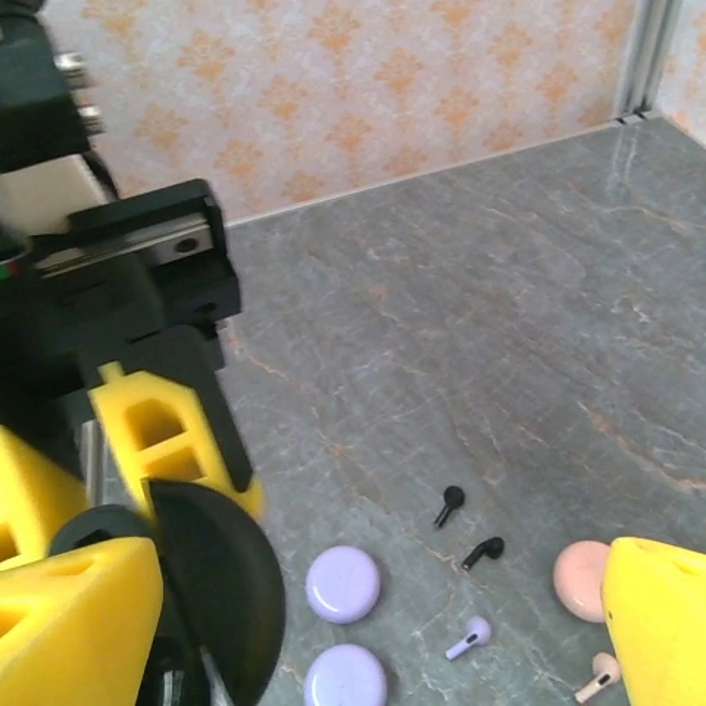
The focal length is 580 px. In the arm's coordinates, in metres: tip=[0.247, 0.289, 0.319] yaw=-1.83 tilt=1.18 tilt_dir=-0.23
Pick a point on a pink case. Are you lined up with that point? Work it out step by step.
Pink case: pixel (580, 578)
Going straight down, the gripper lands: below the picture
Error right in the picture: about 0.102 m
Error up in the picture: about 0.093 m
Picture right, in the arm's axes = (cos(yaw), sin(yaw)) = (cos(-1.83), sin(-1.83)) = (-0.256, -0.967)
Picture up, in the arm's axes = (-sin(yaw), cos(yaw)) = (0.967, -0.256)
Move = error right * picture right + error up * picture up = 0.102 * (-0.256, -0.967) + 0.093 * (0.967, -0.256) = (0.064, -0.122) m
New position = tip + move = (0.247, 0.289) + (0.064, -0.122) = (0.311, 0.167) m
Distance to move = sqrt(0.064^2 + (-0.122)^2) = 0.138 m
Lined up (within 0.02 m)? 0.138 >= 0.02, so no
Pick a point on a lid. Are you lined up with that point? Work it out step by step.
Lid: pixel (219, 590)
Going straight down, the gripper lands: below the picture
Error right in the picture: about -0.029 m
Error up in the picture: about 0.000 m
Picture right, in the arm's axes = (cos(yaw), sin(yaw)) = (cos(-1.83), sin(-1.83)) = (-0.256, -0.967)
Picture up, in the arm's axes = (-sin(yaw), cos(yaw)) = (0.967, -0.256)
Move = error right * picture right + error up * picture up = -0.029 * (-0.256, -0.967) + 0.000 * (0.967, -0.256) = (0.007, 0.028) m
New position = tip + move = (0.247, 0.289) + (0.007, 0.028) = (0.254, 0.317) m
Distance to move = sqrt(0.007^2 + 0.028^2) = 0.029 m
Lined up (within 0.02 m)? 0.029 >= 0.02, so no
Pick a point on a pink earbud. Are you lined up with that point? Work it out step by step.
Pink earbud: pixel (597, 678)
Going straight down, the gripper lands: below the picture
Error right in the picture: about 0.100 m
Error up in the picture: about 0.039 m
Picture right, in the arm's axes = (cos(yaw), sin(yaw)) = (cos(-1.83), sin(-1.83)) = (-0.256, -0.967)
Picture up, in the arm's axes = (-sin(yaw), cos(yaw)) = (0.967, -0.256)
Move = error right * picture right + error up * picture up = 0.100 * (-0.256, -0.967) + 0.039 * (0.967, -0.256) = (0.012, -0.107) m
New position = tip + move = (0.247, 0.289) + (0.012, -0.107) = (0.259, 0.182) m
Distance to move = sqrt(0.012^2 + (-0.107)^2) = 0.108 m
Lined up (within 0.02 m)? 0.108 >= 0.02, so no
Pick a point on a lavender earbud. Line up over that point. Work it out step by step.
Lavender earbud: pixel (469, 637)
Going straight down, the gripper lands: below the picture
Error right in the picture: about 0.029 m
Error up in the picture: about 0.065 m
Picture right, in the arm's axes = (cos(yaw), sin(yaw)) = (cos(-1.83), sin(-1.83)) = (-0.256, -0.967)
Picture up, in the arm's axes = (-sin(yaw), cos(yaw)) = (0.967, -0.256)
Move = error right * picture right + error up * picture up = 0.029 * (-0.256, -0.967) + 0.065 * (0.967, -0.256) = (0.055, -0.045) m
New position = tip + move = (0.247, 0.289) + (0.055, -0.045) = (0.302, 0.244) m
Distance to move = sqrt(0.055^2 + (-0.045)^2) = 0.071 m
Already lined up (within 0.02 m)? 0.071 >= 0.02, so no
